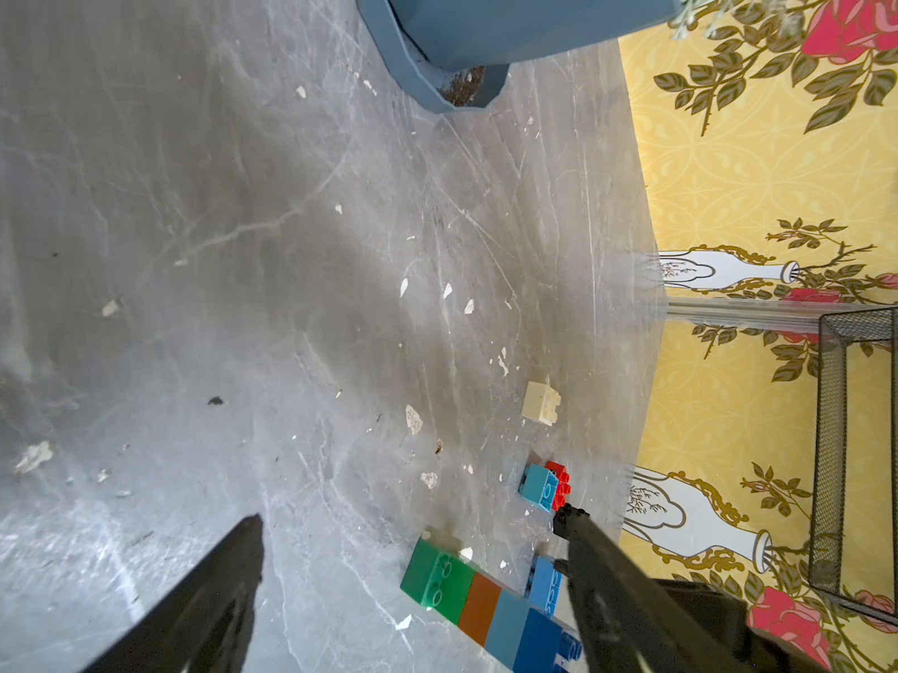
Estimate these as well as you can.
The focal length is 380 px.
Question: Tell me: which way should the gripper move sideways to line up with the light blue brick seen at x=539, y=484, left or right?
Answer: right

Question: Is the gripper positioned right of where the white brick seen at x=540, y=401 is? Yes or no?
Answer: no

